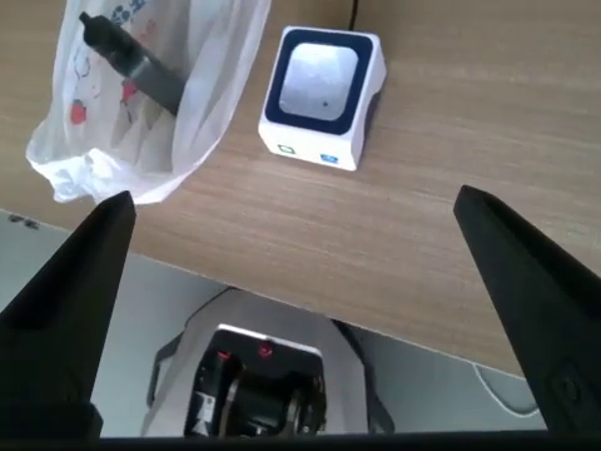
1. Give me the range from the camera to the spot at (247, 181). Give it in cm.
44.8
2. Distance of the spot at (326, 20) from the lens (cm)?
45.8
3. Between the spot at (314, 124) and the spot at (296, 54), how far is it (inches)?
2.8
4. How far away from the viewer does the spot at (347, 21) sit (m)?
0.451
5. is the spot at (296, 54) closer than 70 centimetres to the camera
Yes
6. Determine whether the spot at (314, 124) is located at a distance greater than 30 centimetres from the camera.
Yes
